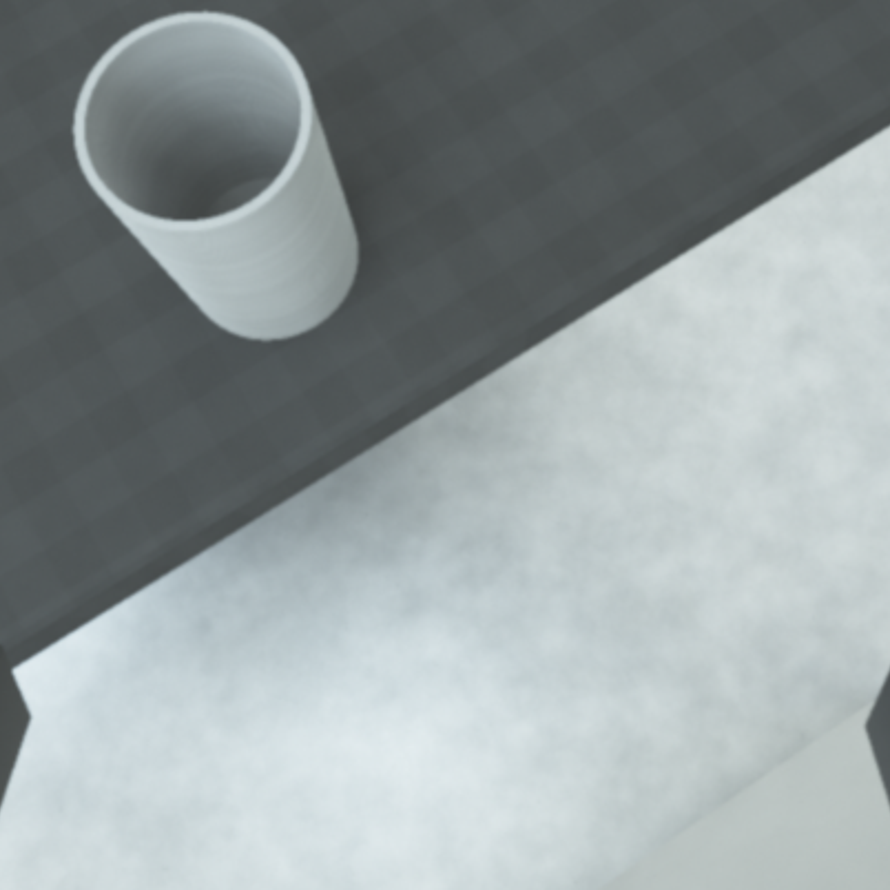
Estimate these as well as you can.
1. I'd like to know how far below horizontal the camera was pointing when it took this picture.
Approximately 80 degrees.
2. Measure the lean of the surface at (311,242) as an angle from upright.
Approximately 0 degrees.
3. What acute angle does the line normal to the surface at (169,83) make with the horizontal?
Approximately 0 degrees.
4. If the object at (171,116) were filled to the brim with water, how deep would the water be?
Approximately 0.081 metres.
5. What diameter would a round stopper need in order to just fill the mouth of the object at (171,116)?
Approximately 0.045 metres.
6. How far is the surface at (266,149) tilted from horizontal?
Approximately 90 degrees.
